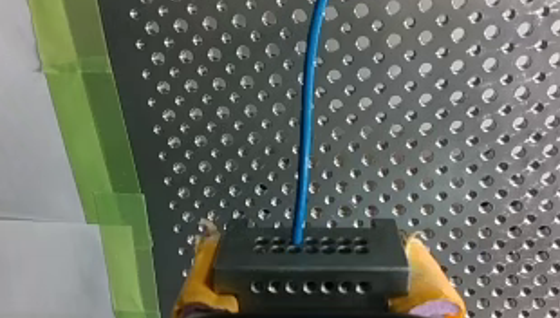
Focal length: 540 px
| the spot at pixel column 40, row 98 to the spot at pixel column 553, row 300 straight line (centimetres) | 40.5 |
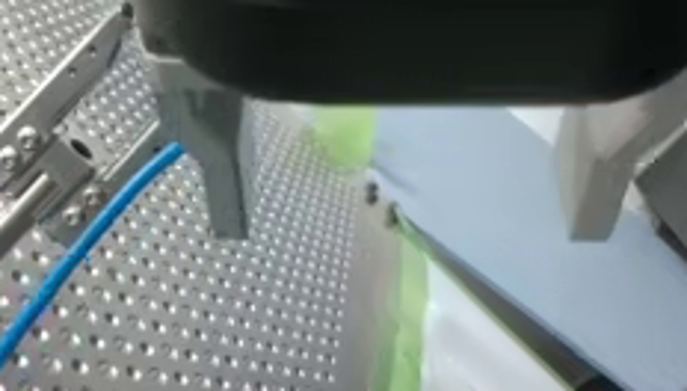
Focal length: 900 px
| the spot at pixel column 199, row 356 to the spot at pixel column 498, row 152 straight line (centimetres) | 83.9 |
